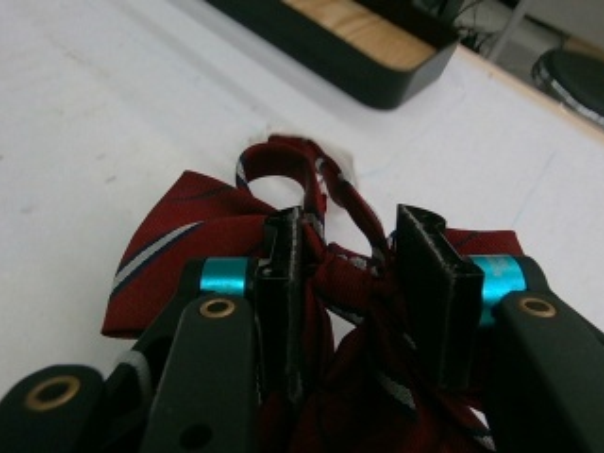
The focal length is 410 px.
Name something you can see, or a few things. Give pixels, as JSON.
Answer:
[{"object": "red striped bow tie", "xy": [191, 234]}]

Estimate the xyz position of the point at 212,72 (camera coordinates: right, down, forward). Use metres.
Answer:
(-0.052, -0.089, 0.237)

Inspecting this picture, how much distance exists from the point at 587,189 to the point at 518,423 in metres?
0.242

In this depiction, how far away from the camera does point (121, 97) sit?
20.8 cm

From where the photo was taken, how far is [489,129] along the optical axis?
267 mm

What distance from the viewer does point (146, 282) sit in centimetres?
10.6

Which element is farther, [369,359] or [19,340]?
[19,340]

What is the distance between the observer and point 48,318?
0.135m

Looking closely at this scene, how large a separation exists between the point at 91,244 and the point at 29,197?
0.034m

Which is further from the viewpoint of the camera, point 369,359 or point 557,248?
point 557,248

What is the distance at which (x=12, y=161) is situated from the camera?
170mm

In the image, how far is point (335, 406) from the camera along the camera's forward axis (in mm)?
95

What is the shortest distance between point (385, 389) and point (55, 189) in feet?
0.486

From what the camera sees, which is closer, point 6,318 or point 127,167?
point 6,318

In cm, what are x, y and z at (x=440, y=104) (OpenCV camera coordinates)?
(9.3, -8.1, 27.2)

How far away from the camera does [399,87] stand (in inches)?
9.50

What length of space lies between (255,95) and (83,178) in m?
0.104

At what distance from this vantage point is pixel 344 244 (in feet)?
0.594
